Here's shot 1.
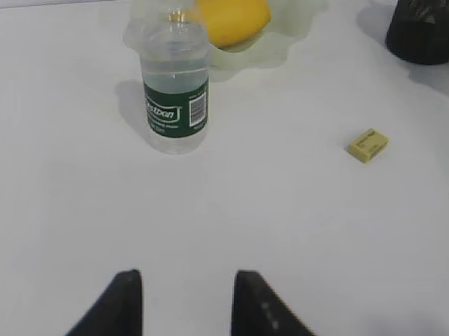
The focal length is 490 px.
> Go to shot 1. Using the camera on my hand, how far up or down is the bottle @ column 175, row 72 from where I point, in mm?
Up 6 millimeters
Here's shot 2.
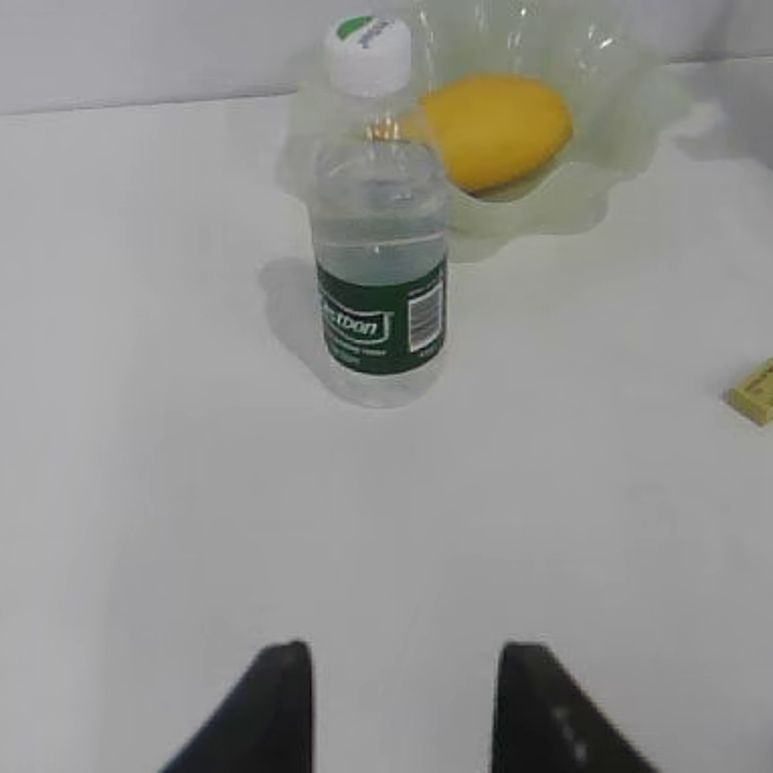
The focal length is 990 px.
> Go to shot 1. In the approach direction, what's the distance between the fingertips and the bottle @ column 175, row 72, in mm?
Approx. 303 millimeters
